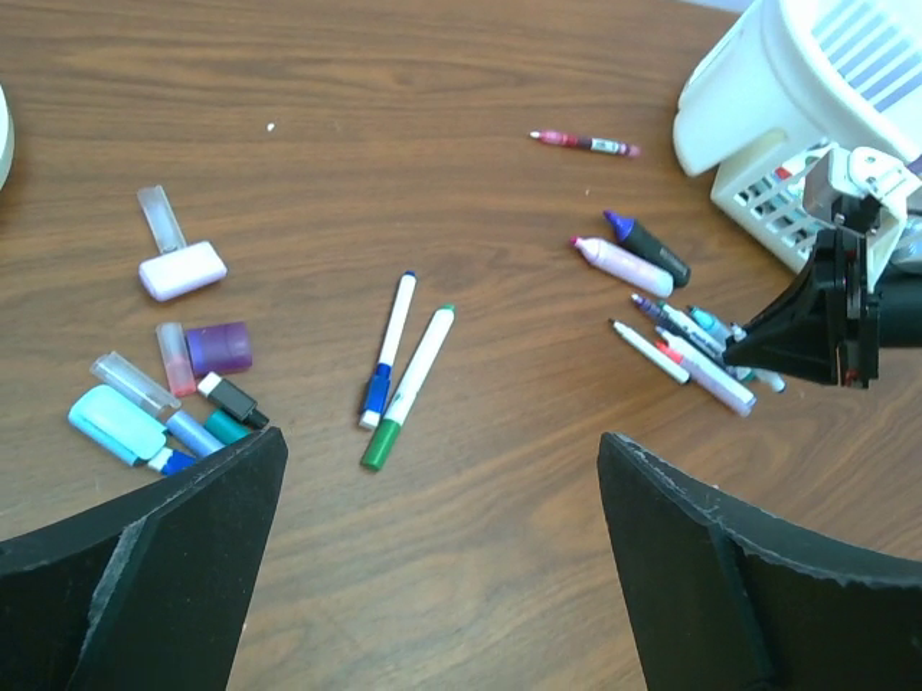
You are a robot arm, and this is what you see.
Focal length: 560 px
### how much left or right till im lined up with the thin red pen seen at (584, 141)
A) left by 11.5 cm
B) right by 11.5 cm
B

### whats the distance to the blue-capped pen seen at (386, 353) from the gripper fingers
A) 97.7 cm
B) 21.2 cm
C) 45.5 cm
B

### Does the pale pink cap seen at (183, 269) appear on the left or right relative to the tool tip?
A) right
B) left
B

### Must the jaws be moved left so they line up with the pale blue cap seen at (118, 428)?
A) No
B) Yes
B

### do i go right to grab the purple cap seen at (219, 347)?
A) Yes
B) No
B

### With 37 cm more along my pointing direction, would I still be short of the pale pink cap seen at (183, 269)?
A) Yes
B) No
B

